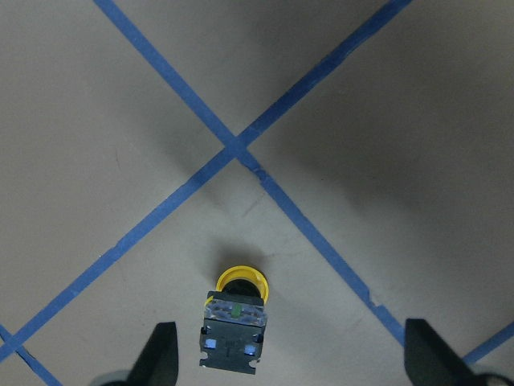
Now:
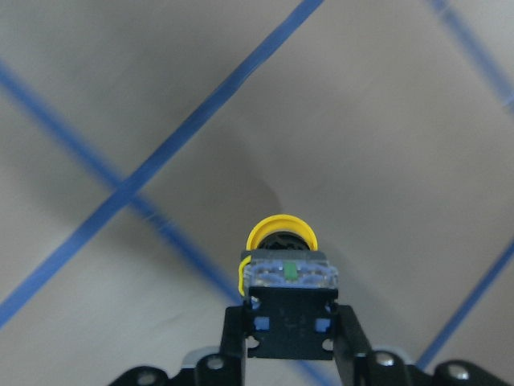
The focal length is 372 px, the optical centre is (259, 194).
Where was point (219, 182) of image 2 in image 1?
[315, 143]
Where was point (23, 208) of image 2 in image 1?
[153, 157]
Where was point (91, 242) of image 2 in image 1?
[204, 189]
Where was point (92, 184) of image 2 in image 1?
[206, 140]
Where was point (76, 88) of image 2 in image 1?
[195, 54]
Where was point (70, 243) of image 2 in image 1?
[188, 188]
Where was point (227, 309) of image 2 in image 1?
on the gripper
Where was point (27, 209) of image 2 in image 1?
[156, 158]
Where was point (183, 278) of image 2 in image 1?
[277, 226]
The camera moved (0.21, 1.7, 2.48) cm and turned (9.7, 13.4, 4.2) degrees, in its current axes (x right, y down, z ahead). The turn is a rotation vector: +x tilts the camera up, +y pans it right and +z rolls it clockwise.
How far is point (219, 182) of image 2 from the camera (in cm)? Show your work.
Match in image 1: (315, 143)
Lens distortion: small
Without the rotation = (315, 143) rotated by (-9.7, -13.4, -4.2) degrees = (226, 206)
Shift in y = 206 - 182 = 24 px
Pixels from centre = 206 - 194 = 12 px
Depth = (focal length × move down - pixels from centre × move ahead) / shift = (372 × 1.7 - 12 × 2.48) / 24 = (632.4 - 29.76) / 24 = 602.64 / 24 = 25.1 cm
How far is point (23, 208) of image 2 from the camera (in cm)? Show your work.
Match in image 1: (153, 157)
Lens distortion: small
Without the rotation = (153, 157) rotated by (-9.7, -13.4, -4.2) degrees = (50, 232)
Shift in x = 50 - 23 = 27 px
Pixels from centre = 50 - 259 = -209 px
Depth = (focal length × move right - pixels from centre × move ahead) / shift = (372 × 0.21 - (-209) × 2.48) / 27 = (78.12 - (-518.32)) / 27 = 596.44 / 27 = 22.1 cm
